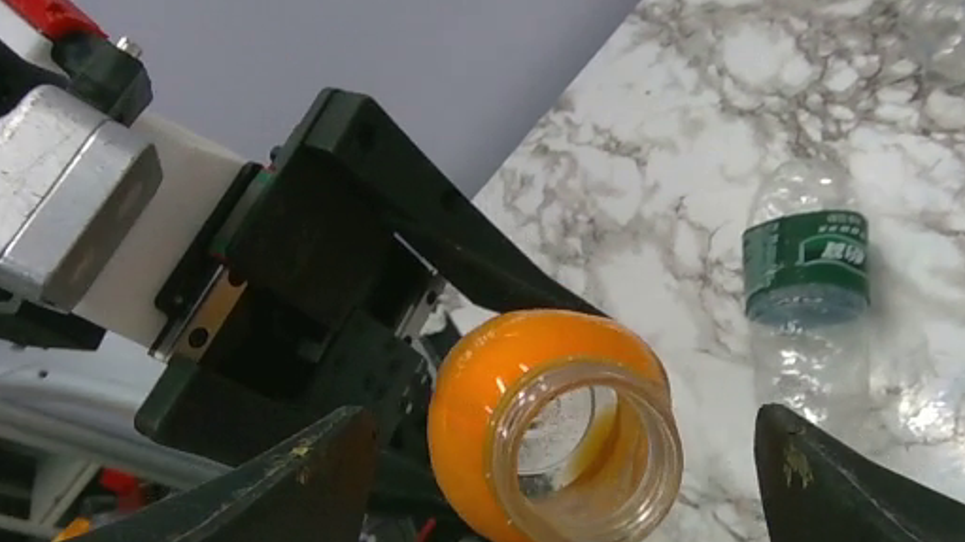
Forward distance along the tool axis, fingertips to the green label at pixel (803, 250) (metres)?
Looks like 0.228 m.

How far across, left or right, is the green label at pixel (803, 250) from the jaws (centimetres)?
About 13.1 cm to the right, I think.

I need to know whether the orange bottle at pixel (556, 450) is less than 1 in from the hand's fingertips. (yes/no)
no

